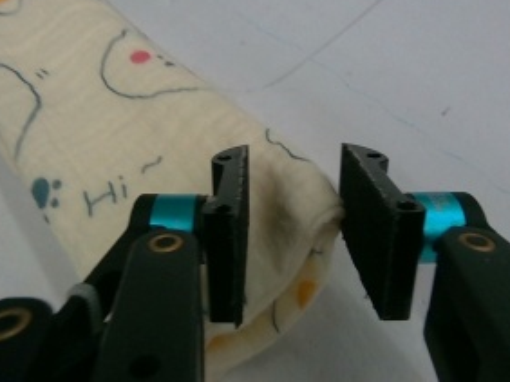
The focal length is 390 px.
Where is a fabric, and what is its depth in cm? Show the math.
Location: (113, 125)
Endpoints: (35, 198), (156, 47)
Size in pixels = sqrt((156 - 35)^2 + (198 - 47)^2) = 193 px
Physical size ≈ 6.9 cm
Distance from the camera = focal length * physical size / size in pixels = 390 * 6.9 / 193 = 13.9 cm
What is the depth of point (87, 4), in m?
0.17
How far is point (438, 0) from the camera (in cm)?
15.9
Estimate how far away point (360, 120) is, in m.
0.14
